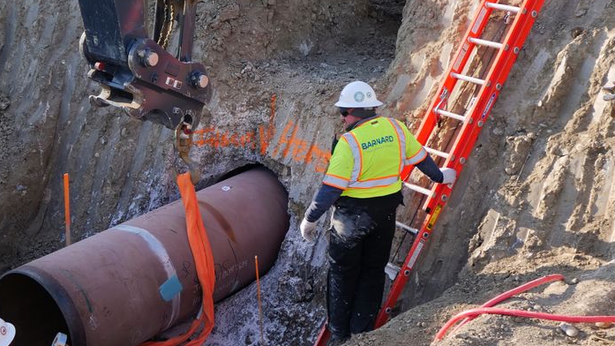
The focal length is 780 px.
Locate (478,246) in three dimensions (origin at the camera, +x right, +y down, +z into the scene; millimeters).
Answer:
(1374, 591, 6207)

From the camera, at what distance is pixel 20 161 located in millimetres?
9012

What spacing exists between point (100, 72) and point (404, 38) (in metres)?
3.21

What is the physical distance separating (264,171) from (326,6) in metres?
2.40

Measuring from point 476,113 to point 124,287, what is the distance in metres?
3.19

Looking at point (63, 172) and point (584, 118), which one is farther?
point (63, 172)

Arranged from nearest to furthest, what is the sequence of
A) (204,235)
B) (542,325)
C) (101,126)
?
(542,325) < (204,235) < (101,126)

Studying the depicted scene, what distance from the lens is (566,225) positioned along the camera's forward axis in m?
5.82

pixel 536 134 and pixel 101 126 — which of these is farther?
pixel 101 126

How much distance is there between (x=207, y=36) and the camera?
8.45 meters

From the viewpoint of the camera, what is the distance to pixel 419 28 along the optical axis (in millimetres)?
7525

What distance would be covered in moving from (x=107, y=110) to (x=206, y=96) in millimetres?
3324

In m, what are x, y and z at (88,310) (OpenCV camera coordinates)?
(-1.65, 1.04, 6.03)

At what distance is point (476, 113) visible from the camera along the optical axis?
255 inches

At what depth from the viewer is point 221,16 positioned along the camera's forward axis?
851 cm

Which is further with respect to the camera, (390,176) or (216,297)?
(216,297)

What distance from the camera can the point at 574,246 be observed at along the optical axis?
5643mm

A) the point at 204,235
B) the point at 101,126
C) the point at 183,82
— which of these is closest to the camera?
the point at 183,82

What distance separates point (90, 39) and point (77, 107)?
12.6 feet

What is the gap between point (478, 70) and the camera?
6793mm

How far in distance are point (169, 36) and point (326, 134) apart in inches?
85.1

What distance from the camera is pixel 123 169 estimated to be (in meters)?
8.66

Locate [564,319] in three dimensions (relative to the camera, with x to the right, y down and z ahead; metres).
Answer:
(1.50, 0.86, 4.49)
